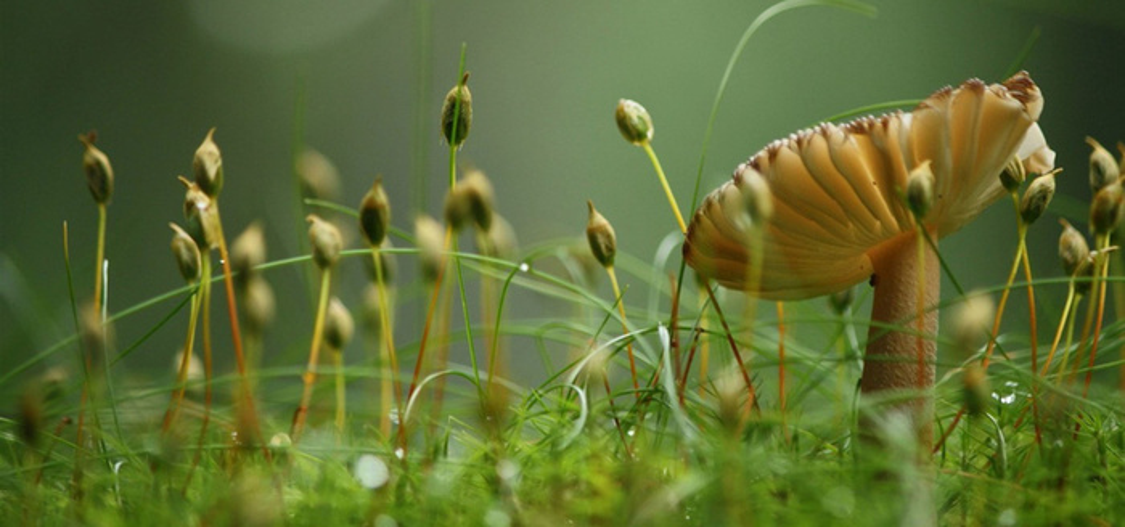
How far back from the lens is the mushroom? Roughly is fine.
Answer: 162 millimeters
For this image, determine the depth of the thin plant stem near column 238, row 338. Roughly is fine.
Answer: 167 millimeters
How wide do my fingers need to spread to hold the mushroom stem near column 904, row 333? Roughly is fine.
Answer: 7 millimeters
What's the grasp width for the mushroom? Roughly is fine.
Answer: 37 millimeters
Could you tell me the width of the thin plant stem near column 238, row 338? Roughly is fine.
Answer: 1 millimeter
